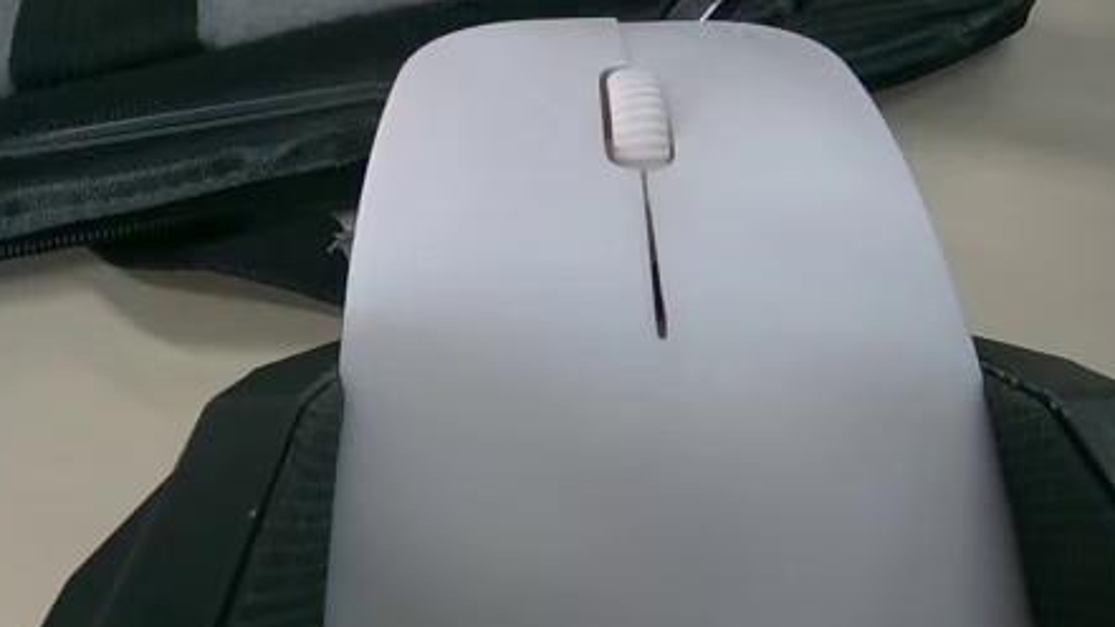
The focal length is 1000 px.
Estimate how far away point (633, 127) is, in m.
0.099
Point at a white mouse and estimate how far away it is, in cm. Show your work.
Location: (676, 610)
Edge pixels: (342, 453), (992, 453)
Span in the image = 992 - 342 = 650 px
Physical span ≈ 5.2 cm
Distance = focal length · physical span / span in the image = 1000 · 5.2 / 650 = 8.0 cm
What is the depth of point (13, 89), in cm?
19.6
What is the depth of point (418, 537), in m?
0.076
